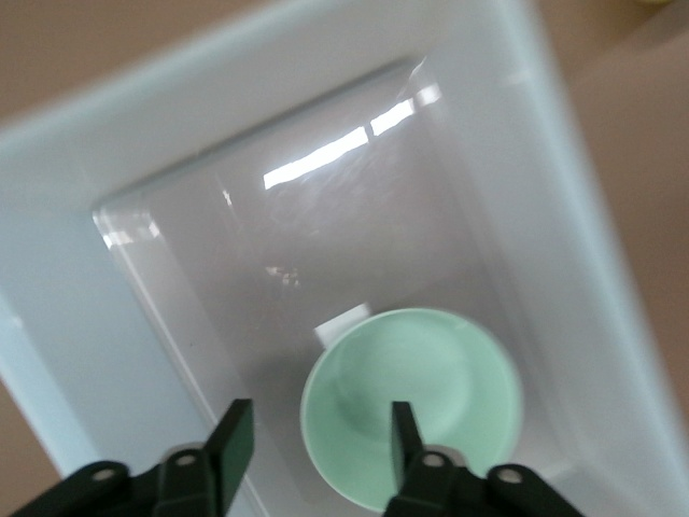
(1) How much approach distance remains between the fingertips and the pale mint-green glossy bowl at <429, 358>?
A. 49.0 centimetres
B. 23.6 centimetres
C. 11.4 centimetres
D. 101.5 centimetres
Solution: C
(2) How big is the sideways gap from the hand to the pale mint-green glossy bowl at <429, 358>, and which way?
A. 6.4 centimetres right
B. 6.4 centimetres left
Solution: A
